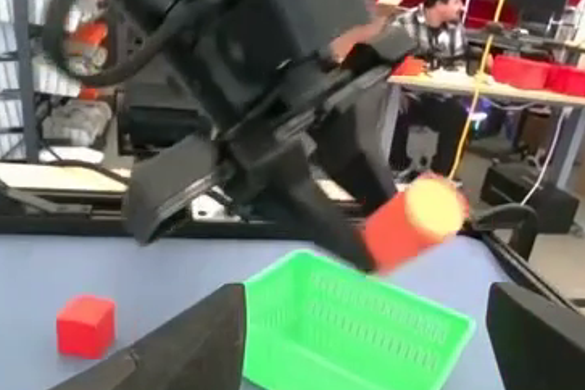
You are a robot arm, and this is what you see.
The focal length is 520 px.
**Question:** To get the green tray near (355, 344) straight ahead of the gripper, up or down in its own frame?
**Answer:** In the tool frame, the vertical direction toward the green tray near (355, 344) is down.

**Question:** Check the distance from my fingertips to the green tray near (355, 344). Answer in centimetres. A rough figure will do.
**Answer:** The green tray near (355, 344) sits 31 centimetres from the gripper's fingertips.

